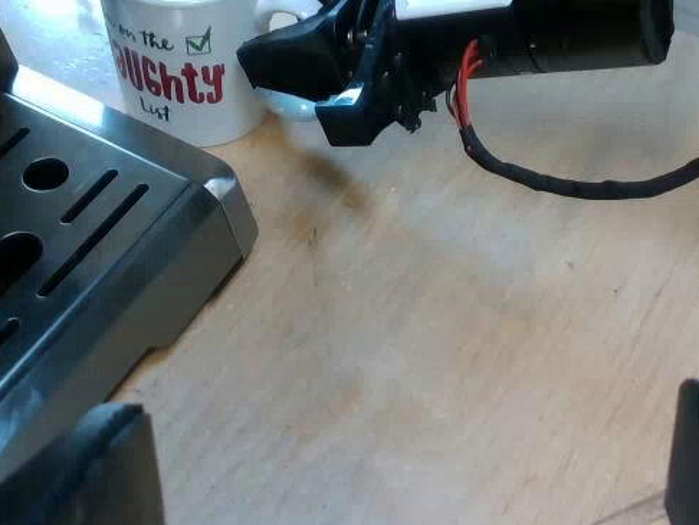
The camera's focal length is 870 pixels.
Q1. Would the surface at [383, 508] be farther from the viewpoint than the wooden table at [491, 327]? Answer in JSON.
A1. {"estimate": false}

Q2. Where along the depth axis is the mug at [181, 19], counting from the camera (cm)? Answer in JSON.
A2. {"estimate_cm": 39.7}

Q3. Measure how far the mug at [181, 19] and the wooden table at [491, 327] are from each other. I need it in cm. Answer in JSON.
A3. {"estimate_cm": 20.0}

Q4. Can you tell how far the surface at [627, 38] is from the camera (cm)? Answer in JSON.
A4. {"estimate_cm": 32.3}

